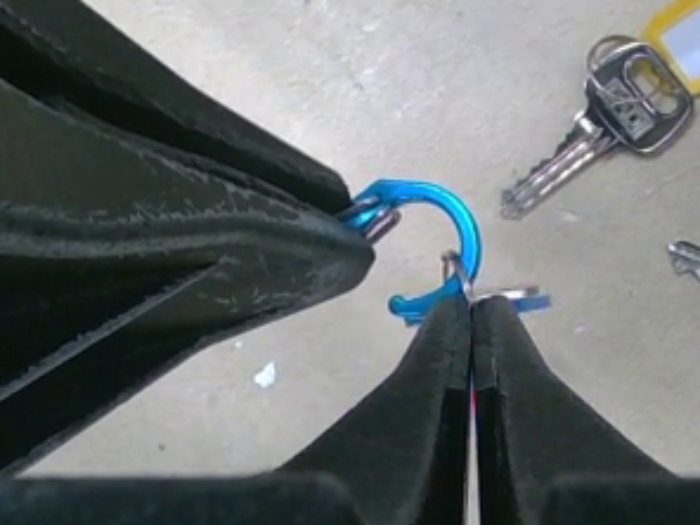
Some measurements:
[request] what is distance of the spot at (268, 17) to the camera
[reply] about 0.247 meters
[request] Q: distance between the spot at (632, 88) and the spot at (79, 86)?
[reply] about 0.150 meters
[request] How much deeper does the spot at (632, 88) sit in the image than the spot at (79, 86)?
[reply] about 0.114 meters
